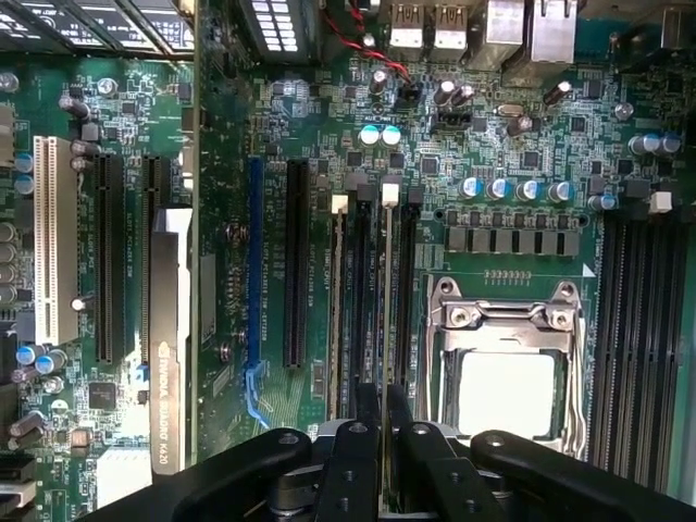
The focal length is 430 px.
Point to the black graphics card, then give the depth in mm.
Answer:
(172, 359), 122 mm

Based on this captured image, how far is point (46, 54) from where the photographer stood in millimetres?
182

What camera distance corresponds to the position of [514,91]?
0.620 feet

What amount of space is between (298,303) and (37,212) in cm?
11.2

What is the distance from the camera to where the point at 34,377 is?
18.8 cm

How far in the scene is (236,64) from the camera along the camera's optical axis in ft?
0.491

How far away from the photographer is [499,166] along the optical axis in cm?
19.1

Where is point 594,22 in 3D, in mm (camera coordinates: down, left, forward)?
(-101, -103, 176)

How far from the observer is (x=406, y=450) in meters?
0.103

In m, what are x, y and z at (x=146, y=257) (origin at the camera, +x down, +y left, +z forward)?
(-0.004, 0.086, 0.181)

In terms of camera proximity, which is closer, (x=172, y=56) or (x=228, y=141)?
(x=228, y=141)

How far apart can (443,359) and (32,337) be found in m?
0.179

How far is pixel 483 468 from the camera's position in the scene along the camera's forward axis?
0.321ft

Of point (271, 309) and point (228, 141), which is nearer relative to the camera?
point (228, 141)

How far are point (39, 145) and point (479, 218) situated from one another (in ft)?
0.608

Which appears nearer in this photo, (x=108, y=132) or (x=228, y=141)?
(x=228, y=141)

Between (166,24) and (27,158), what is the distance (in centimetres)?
8.1

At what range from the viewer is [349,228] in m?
0.185
